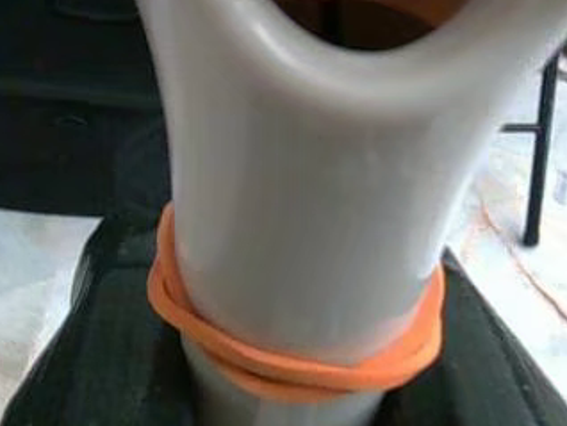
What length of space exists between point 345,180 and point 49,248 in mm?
1009

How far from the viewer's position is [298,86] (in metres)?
0.052

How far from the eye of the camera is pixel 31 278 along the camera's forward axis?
3.156ft

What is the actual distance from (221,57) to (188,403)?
0.101 ft

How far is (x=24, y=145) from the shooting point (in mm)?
968

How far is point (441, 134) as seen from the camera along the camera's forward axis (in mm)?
52

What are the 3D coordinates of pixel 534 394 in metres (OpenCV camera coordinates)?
(0.022, 0.016, 0.068)

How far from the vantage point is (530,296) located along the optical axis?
106.0 cm

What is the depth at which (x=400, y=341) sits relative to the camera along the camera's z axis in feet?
0.206

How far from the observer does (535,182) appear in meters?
1.103

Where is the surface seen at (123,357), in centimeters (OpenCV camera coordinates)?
(-1.4, 1.3, 6.4)

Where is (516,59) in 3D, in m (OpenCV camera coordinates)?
(0.016, -0.010, 0.050)

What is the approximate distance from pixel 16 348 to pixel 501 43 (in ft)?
3.040

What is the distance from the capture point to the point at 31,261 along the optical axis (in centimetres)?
98.4

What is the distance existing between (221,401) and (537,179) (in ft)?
3.627

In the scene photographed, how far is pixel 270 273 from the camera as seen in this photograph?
55 millimetres

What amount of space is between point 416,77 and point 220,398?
32mm
